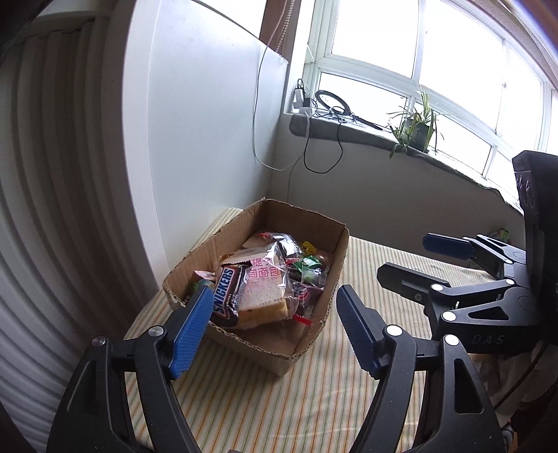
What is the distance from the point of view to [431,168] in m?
0.621

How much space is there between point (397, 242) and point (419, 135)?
45.3 cm

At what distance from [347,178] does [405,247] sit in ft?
1.341

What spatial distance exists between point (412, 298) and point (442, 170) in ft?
2.627

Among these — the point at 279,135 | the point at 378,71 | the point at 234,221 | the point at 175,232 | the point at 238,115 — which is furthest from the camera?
the point at 378,71

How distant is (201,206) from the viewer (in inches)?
14.10

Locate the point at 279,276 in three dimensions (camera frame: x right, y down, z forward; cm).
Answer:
(0.5, 5.0, 23.9)

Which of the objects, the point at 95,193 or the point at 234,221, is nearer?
the point at 95,193

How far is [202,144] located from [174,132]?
0.078 metres

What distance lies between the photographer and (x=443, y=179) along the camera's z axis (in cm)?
62.3

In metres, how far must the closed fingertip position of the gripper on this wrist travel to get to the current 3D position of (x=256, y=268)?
0.117

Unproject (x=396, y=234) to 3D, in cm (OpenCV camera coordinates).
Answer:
(50.5, 1.1, 79.0)

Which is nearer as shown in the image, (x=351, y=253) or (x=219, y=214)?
(x=351, y=253)

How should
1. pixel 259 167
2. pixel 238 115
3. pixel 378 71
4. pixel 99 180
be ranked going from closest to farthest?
pixel 99 180
pixel 238 115
pixel 259 167
pixel 378 71

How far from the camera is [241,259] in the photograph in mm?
261

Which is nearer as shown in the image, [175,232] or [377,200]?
[175,232]

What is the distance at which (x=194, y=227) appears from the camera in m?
0.352

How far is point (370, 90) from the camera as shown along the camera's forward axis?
3.646ft

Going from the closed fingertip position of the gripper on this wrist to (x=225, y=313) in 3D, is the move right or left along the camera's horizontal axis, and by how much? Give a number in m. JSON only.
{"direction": "left", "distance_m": 0.046}

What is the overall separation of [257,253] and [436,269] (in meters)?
0.408

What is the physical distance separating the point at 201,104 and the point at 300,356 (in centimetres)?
33.3

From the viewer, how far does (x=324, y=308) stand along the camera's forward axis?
0.222 m

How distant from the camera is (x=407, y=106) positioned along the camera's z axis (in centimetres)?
106.8

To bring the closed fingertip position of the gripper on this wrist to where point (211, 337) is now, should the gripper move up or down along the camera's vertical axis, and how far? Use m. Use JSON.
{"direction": "down", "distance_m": 0.078}

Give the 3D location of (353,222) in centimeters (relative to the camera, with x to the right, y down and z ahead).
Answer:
(31.5, -3.6, 81.4)

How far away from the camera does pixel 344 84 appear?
1.139m

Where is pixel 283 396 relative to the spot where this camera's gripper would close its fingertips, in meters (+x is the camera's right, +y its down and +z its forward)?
(0.010, 0.136, 0.044)
